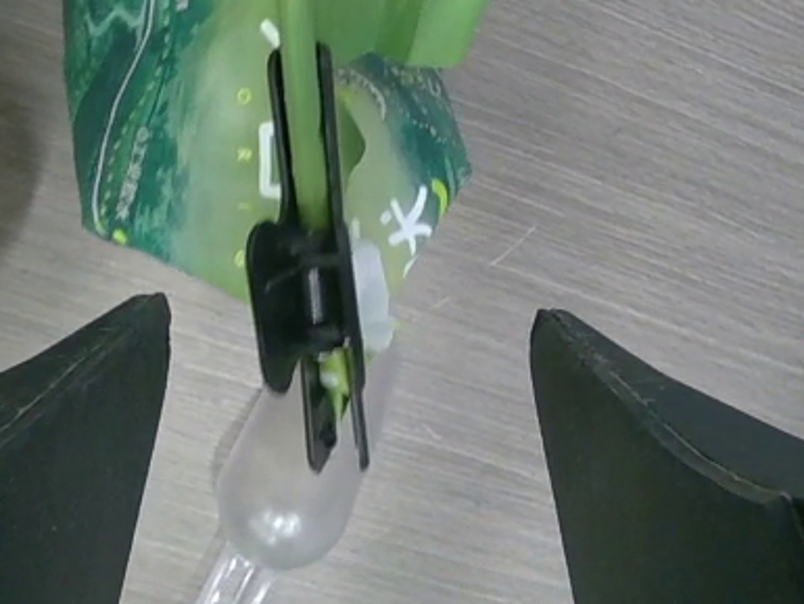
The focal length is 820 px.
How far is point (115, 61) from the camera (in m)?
0.25
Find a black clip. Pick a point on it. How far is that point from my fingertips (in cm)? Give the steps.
Where the fingertips would meet: at (347, 320), depth: about 14.9 cm
Black clip: at (301, 272), depth: about 17.1 cm
Forward = object depth - fingertip depth = 17.1 - 14.9 = 2.2 cm
Right of the fingertips: about -1.0 cm
Down from the fingertips: about -0.7 cm
Distance = sqrt(forward^2 + right^2 + down^2) = sqrt(2.2^2 + (-1.0)^2 + (-0.7)^2) = 2.5 cm
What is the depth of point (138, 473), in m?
0.13
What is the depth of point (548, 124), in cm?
37.5
